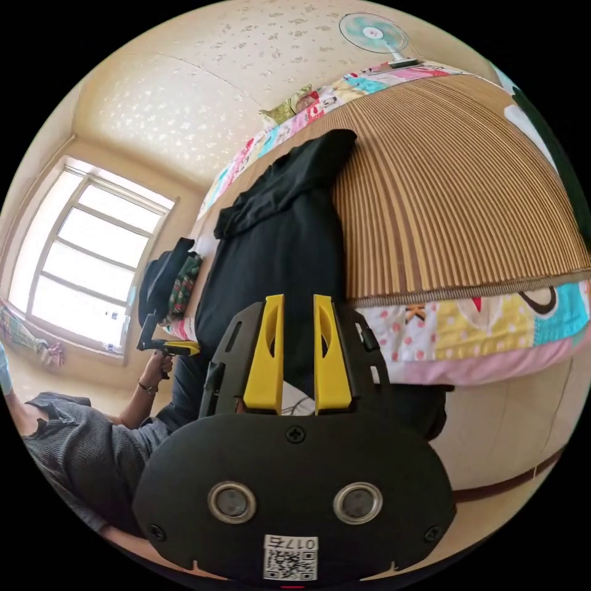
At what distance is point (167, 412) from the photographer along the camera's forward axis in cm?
49.0

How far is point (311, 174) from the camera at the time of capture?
344 millimetres

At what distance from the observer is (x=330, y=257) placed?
10.93 inches

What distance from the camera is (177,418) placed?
18.65 inches

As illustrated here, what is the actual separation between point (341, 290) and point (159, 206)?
2950 mm

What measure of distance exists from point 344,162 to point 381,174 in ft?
0.458

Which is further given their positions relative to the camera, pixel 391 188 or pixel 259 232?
pixel 259 232

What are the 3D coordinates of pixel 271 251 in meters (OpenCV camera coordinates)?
(-0.061, -0.126, 0.416)

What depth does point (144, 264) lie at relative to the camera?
1.662m

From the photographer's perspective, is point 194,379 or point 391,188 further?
point 194,379

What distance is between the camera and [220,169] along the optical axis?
5.813 feet

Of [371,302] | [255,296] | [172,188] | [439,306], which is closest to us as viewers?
[439,306]

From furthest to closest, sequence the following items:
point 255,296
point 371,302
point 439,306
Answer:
point 255,296
point 371,302
point 439,306

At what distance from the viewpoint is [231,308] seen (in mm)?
472

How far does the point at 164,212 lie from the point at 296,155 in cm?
255.4

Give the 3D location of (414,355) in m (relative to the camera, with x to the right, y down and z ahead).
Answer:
(0.145, 0.065, 0.175)

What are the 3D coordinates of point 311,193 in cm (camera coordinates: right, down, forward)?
(3.7, -24.3, 34.1)

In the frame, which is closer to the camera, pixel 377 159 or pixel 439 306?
pixel 439 306

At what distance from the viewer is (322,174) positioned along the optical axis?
0.342 meters

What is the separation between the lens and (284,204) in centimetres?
42.5

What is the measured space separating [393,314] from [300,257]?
0.205 metres

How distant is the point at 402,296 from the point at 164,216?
2.909 meters

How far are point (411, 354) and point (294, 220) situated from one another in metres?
0.359
